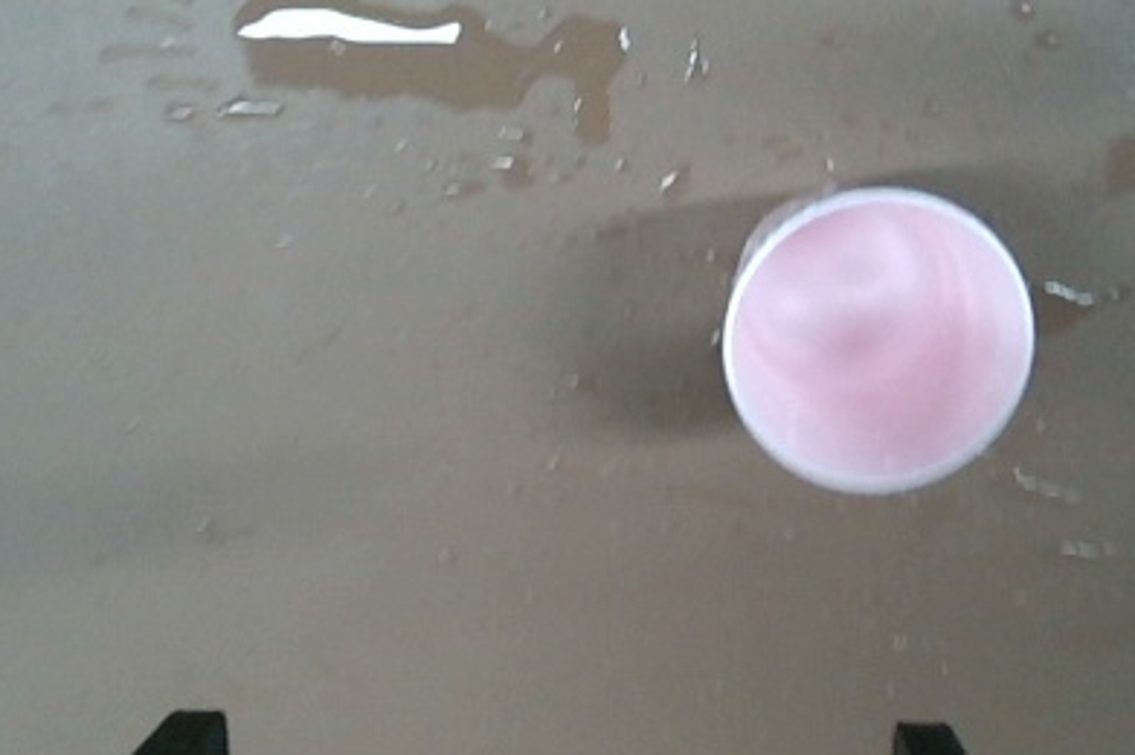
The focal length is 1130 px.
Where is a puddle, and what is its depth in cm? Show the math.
Position in the image: (312, 39)
Opposite edges: (236, 16), (607, 84)
Apparent size = √((607 - 236)² + (84 - 16)²) = 377 px
True size ≈ 11.4 cm
Distance from the camera = focal length × true size / apparent size = 1130 × 11.4 / 377 = 34.2 cm
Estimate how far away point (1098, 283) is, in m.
0.359
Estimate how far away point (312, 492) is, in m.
0.383
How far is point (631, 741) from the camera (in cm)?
40.9
